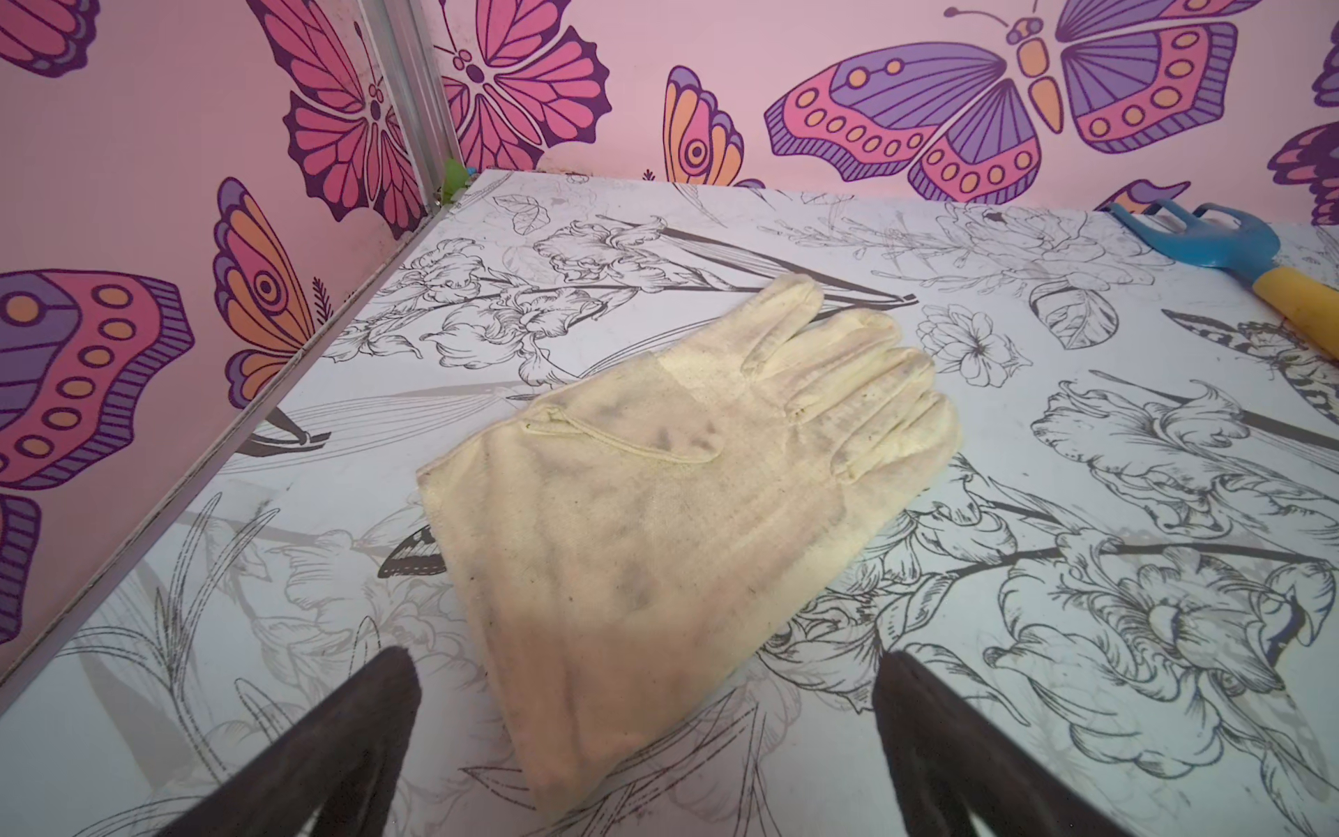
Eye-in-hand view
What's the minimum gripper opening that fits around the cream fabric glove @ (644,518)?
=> The span of the cream fabric glove @ (644,518) from edge to edge is 0.132 meters.
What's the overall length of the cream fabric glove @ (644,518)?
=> Based on the photo, the length of the cream fabric glove @ (644,518) is estimated at 0.218 meters.
